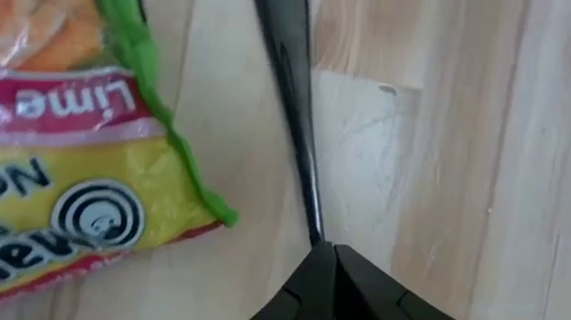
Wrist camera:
Q1. If the picture were mirrored vertically, on which side of the thin black strip at pixel (314,222) would the pink-and-yellow ramen packet at pixel (41,161) show up, right or left?
A1. left

Q2. A curtain drawn sideways across the camera's view hides the pink-and-yellow ramen packet at pixel (41,161) sooner than the thin black strip at pixel (314,222). Was it drawn from the left or right?
A2. left

